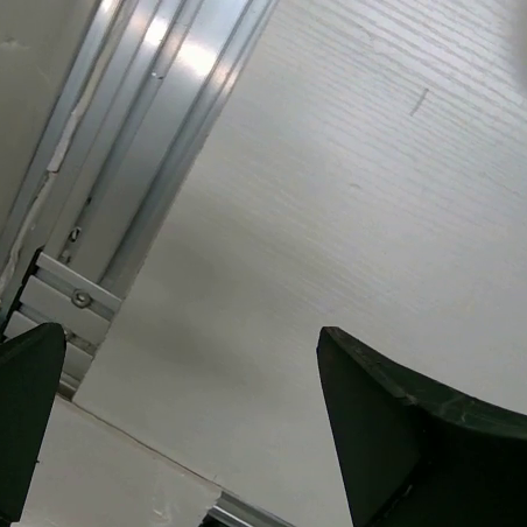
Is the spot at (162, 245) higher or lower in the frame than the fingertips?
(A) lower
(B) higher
(B) higher
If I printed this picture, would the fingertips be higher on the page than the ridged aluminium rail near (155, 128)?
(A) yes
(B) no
(B) no
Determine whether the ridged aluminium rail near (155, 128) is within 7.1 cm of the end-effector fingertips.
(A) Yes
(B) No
(B) No
